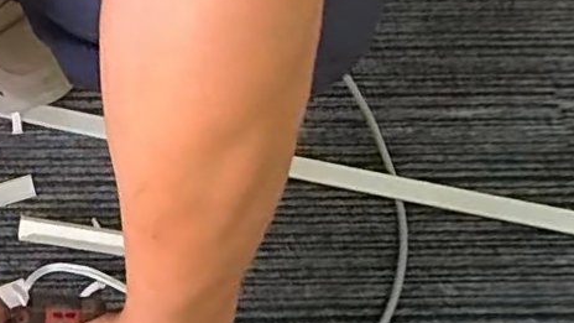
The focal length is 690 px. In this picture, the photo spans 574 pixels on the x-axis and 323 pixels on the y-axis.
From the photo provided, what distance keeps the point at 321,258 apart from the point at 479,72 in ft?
0.819

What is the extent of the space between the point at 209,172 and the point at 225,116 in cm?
2.7

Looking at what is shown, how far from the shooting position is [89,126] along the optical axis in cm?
61.4

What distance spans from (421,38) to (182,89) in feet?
1.770

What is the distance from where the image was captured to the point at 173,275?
299mm

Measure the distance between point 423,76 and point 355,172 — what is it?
0.129 metres

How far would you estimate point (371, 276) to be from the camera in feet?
2.068

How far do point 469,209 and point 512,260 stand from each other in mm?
58

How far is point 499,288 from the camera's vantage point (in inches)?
25.77

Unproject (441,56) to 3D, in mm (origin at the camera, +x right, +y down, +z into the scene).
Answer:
(145, -104, 721)

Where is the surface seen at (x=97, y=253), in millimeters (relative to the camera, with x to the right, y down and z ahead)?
(-164, 80, 581)

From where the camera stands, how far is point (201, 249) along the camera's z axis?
28.3cm

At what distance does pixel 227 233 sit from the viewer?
0.909 ft

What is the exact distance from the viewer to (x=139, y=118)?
0.768 feet

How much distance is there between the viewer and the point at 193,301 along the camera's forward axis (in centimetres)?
31.8

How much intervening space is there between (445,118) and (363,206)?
0.123 metres

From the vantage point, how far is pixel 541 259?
673 mm

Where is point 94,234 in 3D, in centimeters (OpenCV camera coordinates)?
(-16.7, 6.4, 58.3)
